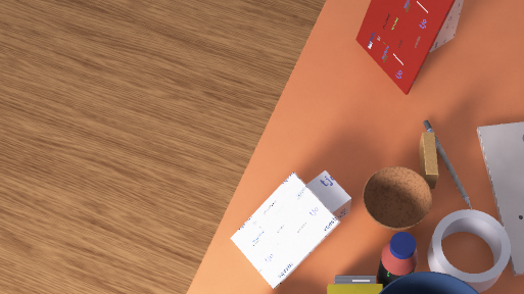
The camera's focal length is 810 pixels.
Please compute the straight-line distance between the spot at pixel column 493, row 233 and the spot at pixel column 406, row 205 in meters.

Roughly 0.123 meters

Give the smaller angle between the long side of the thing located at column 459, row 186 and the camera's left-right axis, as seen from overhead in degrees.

Roughly 70 degrees

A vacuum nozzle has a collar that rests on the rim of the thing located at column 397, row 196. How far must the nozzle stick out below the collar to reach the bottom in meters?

Roughly 0.041 meters

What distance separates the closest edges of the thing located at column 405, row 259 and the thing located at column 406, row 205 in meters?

Roughly 0.028 meters

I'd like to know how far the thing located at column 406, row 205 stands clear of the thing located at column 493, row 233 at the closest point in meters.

Roughly 0.018 meters

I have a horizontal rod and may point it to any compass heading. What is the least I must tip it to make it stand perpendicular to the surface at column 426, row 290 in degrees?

Roughly 0 degrees

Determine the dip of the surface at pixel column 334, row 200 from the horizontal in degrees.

Roughly 0 degrees

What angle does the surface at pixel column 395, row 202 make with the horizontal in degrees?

Roughly 0 degrees

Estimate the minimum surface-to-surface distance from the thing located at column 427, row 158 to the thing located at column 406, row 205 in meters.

Roughly 0.007 meters

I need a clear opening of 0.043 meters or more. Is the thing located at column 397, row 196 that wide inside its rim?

Yes

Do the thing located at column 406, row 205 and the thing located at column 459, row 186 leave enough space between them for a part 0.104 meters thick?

No

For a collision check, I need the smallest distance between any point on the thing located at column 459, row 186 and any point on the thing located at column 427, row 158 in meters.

Roughly 0.006 meters

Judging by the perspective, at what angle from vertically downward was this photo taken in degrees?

Roughly 28 degrees

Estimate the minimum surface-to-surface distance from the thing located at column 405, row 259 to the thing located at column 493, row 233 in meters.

Roughly 0.028 meters

